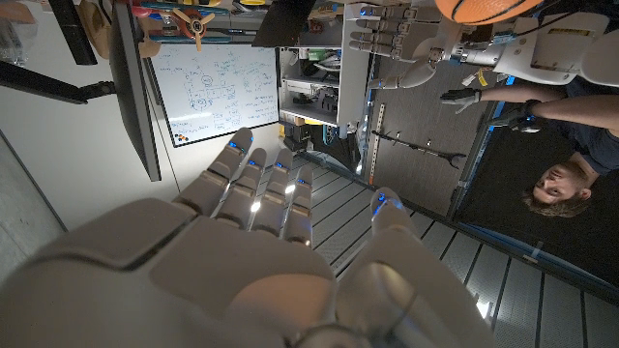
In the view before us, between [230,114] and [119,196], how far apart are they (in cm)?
126.3

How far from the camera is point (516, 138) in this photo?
66.54 inches

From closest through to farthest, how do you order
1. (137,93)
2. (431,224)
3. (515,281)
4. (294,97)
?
(137,93) < (515,281) < (431,224) < (294,97)

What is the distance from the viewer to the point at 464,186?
2009 millimetres

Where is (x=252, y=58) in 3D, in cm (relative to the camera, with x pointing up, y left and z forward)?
(111.4, 52.2, 213.9)

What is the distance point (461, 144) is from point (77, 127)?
3172 mm

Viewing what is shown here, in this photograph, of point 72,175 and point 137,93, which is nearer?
point 137,93

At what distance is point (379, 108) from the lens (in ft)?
7.409

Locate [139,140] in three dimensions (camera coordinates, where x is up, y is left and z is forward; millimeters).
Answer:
(91, 423, 549)

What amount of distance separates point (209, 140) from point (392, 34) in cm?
226.4

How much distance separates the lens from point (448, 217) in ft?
7.297

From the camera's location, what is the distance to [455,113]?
1.864 m

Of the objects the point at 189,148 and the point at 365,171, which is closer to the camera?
the point at 189,148

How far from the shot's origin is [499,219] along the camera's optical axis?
195.3 cm

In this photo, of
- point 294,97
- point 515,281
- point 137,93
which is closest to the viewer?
point 137,93

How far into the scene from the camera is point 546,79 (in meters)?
0.332

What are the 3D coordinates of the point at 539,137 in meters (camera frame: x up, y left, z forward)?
(0.288, -1.754, 1.609)

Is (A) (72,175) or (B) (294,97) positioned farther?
(B) (294,97)

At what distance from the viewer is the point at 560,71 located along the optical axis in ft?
1.036

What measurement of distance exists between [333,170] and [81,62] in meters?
2.684

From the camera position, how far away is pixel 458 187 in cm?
203.8

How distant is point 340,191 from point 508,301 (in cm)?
164.0

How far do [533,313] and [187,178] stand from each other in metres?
3.176
